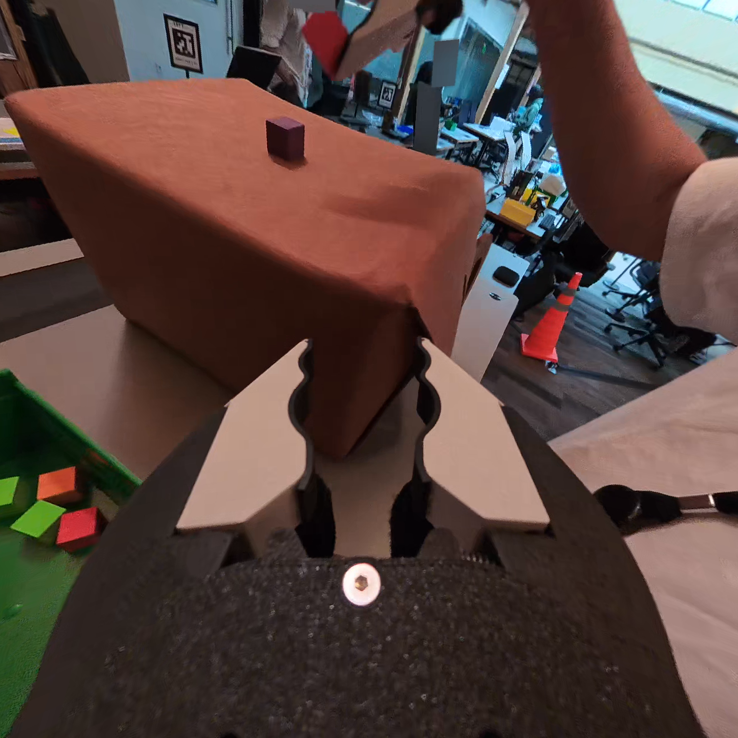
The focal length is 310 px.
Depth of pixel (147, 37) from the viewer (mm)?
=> 3538 millimetres.
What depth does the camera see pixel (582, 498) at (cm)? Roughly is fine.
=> 7 centimetres.
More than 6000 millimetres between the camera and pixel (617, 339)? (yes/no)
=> No.
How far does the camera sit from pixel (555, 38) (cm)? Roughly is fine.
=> 25 centimetres.
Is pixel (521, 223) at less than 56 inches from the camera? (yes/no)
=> No.
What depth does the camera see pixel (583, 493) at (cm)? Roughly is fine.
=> 7 centimetres.
